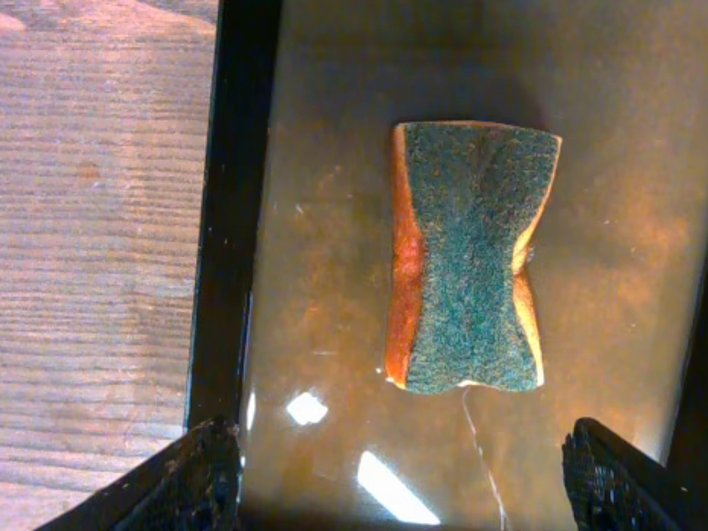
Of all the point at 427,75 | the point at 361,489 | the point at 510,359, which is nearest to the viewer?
the point at 510,359

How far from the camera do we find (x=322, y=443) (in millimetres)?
199

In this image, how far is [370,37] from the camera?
179 mm

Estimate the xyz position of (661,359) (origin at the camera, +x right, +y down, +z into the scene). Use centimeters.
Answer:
(12.3, 3.8, 18.5)

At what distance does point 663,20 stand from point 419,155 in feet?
0.36

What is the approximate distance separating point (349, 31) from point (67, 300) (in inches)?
5.81

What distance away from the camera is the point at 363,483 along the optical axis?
20.0cm

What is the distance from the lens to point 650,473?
0.218ft

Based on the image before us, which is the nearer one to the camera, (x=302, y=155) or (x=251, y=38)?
(x=251, y=38)

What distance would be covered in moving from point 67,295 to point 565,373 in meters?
0.20

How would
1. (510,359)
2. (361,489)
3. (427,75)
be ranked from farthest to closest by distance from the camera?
1. (361,489)
2. (427,75)
3. (510,359)

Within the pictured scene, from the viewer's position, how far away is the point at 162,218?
194mm

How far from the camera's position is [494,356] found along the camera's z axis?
0.16 meters

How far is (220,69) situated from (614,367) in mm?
176

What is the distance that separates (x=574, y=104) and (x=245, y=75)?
0.12 m

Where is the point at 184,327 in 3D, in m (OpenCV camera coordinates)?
(-0.065, 0.024, 0.199)

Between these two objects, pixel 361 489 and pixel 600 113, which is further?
pixel 361 489

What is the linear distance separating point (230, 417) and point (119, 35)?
0.15m

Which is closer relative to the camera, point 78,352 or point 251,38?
point 251,38

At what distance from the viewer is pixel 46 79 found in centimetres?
19.1

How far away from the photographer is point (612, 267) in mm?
182

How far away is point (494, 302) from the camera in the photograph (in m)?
0.16

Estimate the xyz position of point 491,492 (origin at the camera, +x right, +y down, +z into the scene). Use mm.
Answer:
(56, 93, 196)
